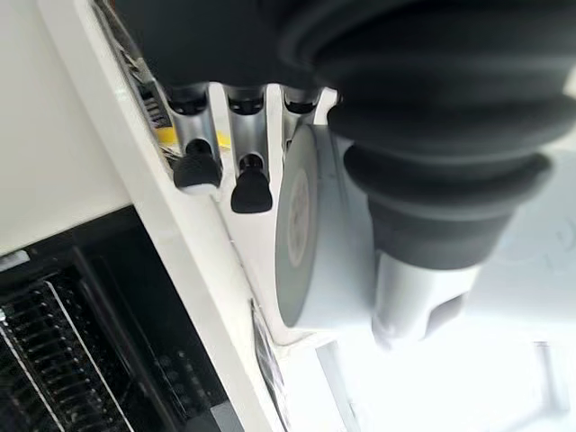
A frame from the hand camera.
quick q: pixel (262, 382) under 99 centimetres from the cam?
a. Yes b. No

a

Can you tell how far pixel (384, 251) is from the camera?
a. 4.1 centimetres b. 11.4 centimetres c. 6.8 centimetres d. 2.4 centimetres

c

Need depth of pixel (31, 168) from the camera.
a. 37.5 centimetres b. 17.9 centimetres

a

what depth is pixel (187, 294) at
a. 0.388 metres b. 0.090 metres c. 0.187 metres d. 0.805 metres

a

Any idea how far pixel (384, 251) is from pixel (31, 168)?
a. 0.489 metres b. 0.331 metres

a

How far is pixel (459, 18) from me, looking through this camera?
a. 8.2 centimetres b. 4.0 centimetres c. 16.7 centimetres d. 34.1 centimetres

b

